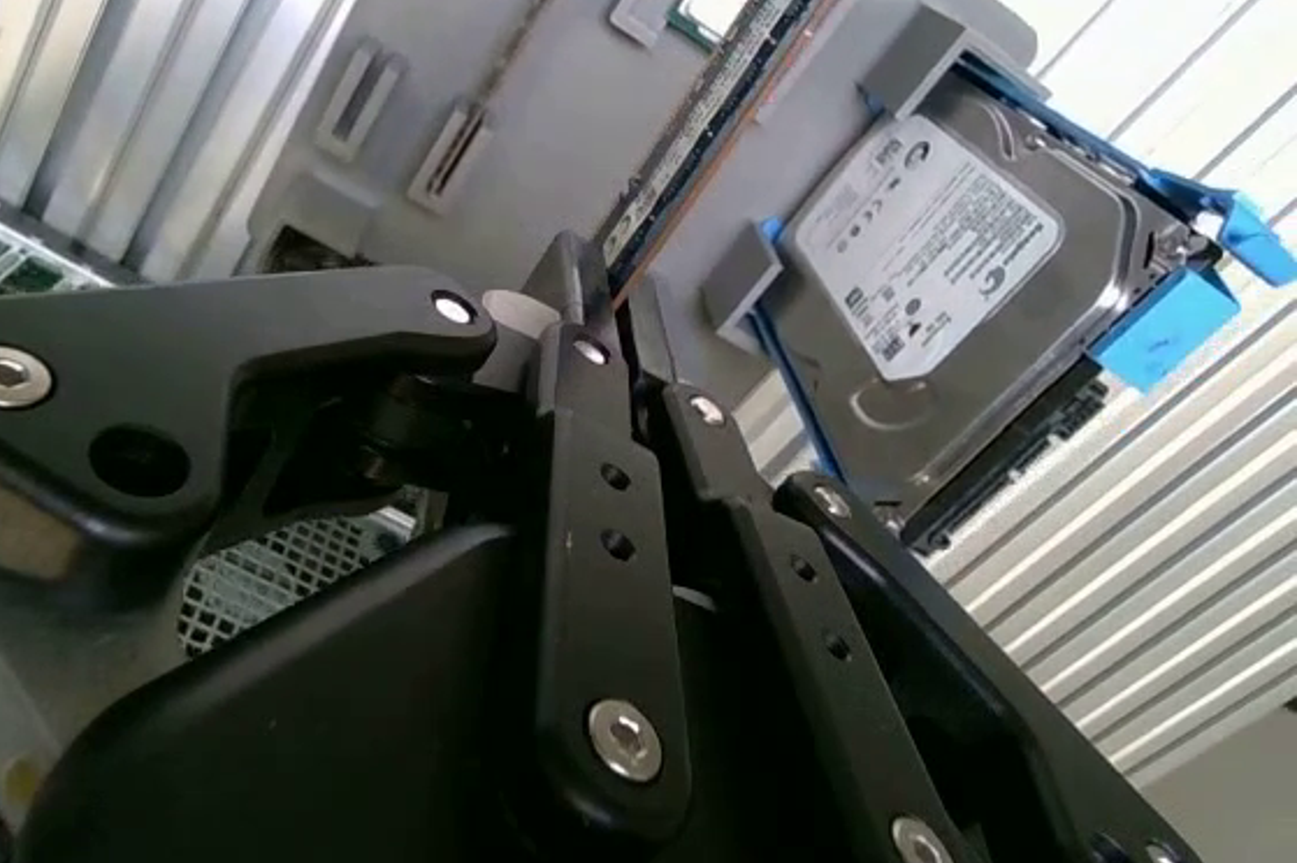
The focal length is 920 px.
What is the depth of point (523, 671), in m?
0.068
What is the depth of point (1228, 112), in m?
0.330
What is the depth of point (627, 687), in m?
0.068
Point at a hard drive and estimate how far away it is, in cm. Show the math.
Pixel: (968, 251)
Edge pixels: (831, 446), (1083, 148)
Apparent size = sqrt((1083 - 831)**2 + (446 - 148)**2) = 390 px
Physical size ~ 10.0 cm
Depth = focal length * physical size / apparent size = 920 * 10.0 / 390 = 23.6 cm
